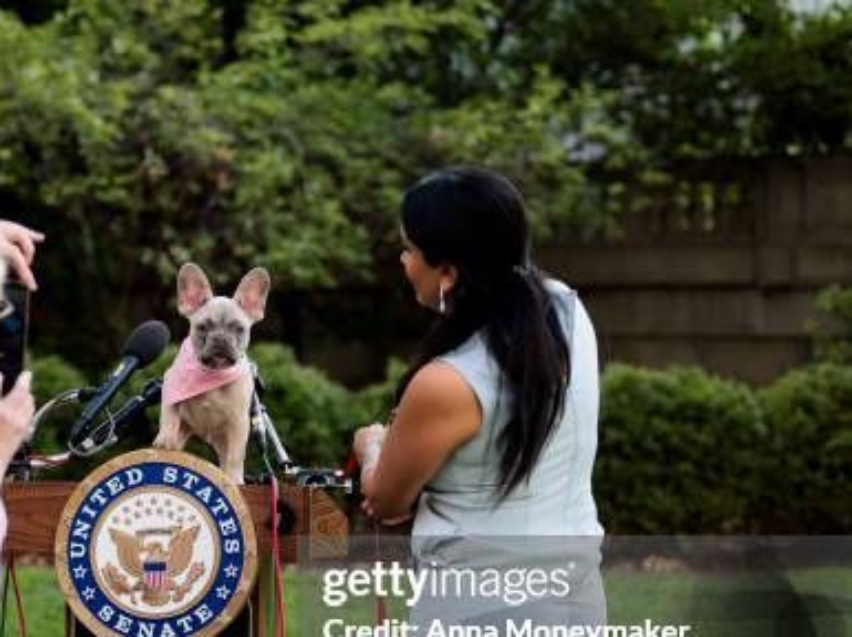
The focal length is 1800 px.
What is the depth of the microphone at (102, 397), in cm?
396.1
